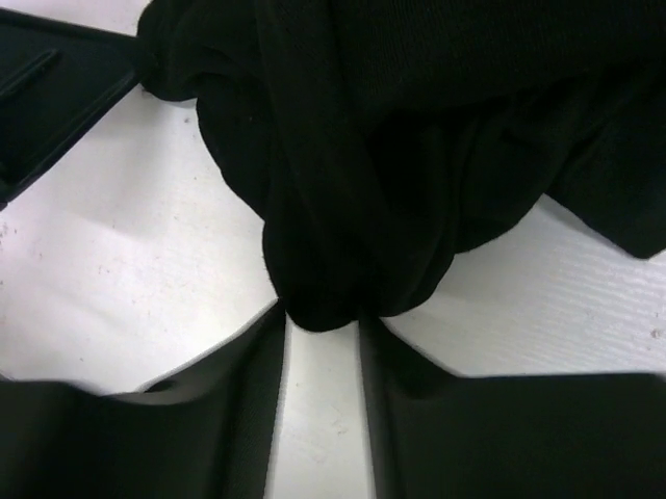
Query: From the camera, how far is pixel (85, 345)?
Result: approx. 26.4 centimetres
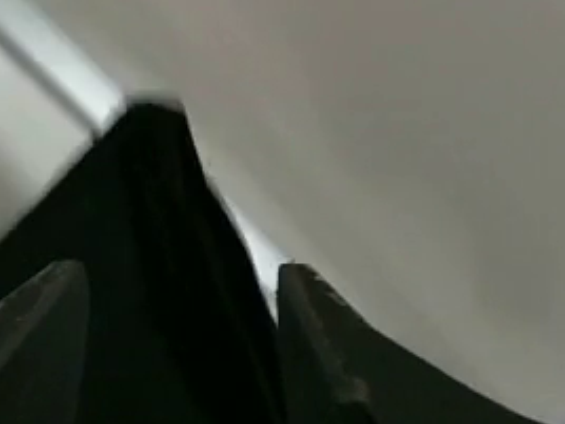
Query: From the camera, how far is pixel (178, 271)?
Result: approx. 33.7 centimetres
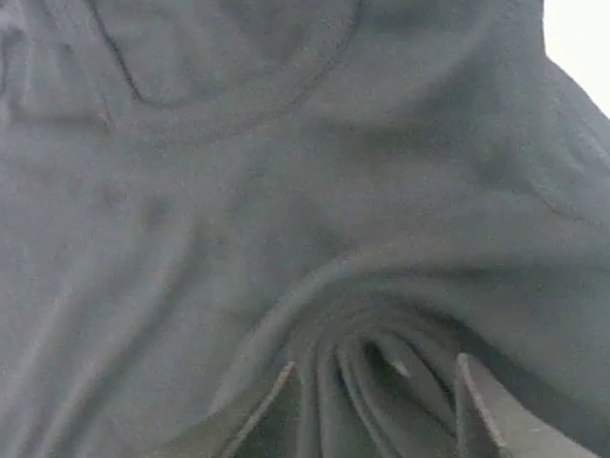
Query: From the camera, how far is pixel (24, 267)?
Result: approx. 29.6 centimetres
